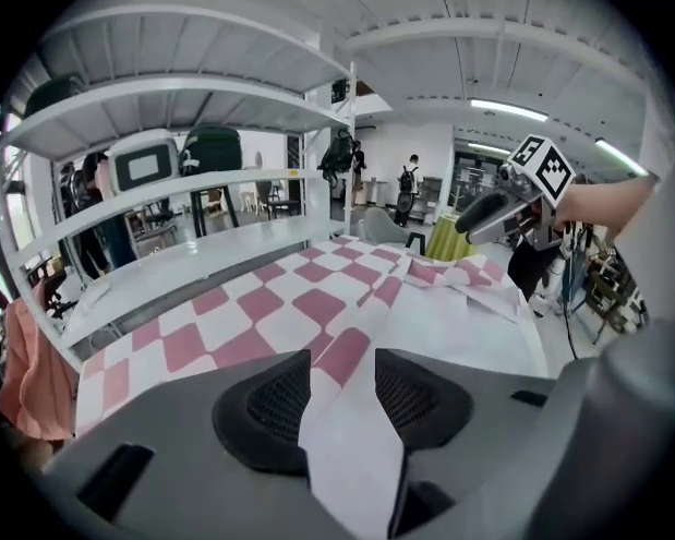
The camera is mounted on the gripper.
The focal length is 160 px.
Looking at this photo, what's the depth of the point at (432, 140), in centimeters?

317.8 centimeters

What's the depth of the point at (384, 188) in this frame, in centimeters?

435.7 centimeters

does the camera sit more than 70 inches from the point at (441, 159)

Yes

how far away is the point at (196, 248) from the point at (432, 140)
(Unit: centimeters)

512.6 centimeters

